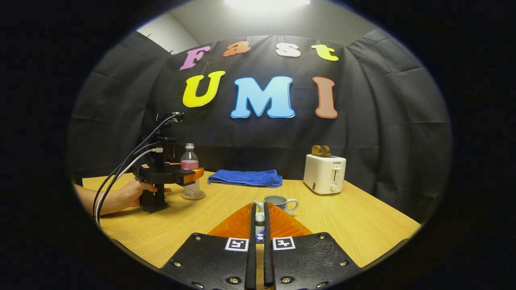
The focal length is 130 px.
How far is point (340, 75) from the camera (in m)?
0.615
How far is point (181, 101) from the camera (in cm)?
71.2
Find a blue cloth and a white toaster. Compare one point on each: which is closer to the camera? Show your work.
Blue cloth: pixel (244, 177), depth ≈ 62.0 cm
White toaster: pixel (324, 173), depth ≈ 43.3 cm
Compare the depths: 43.3 < 62.0
Closer: white toaster
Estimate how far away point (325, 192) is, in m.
0.431
